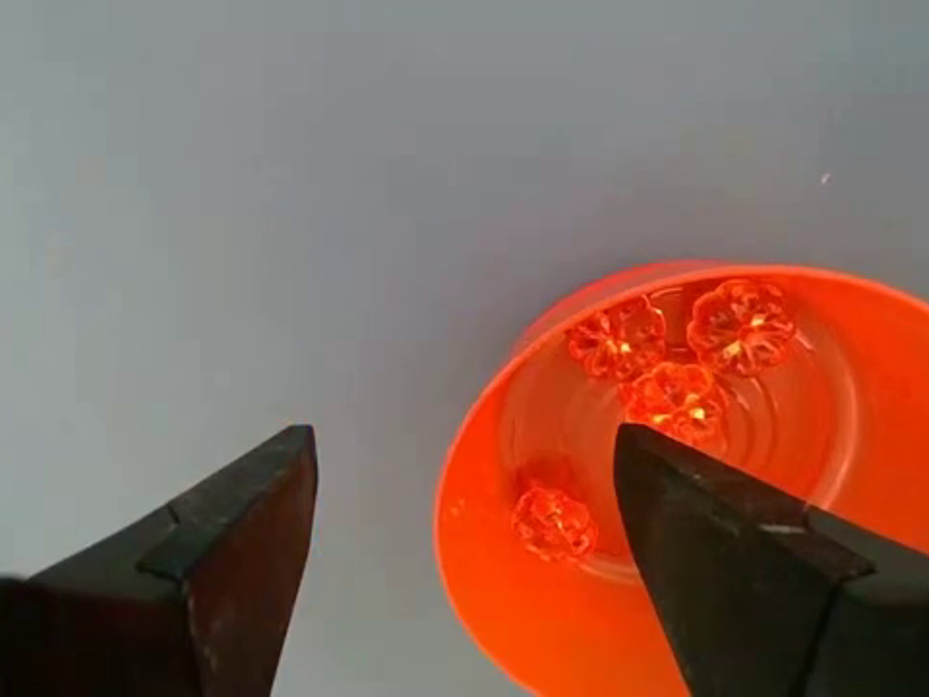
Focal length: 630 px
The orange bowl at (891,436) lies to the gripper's right.
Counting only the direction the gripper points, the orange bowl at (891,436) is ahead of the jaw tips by 0.035 m.
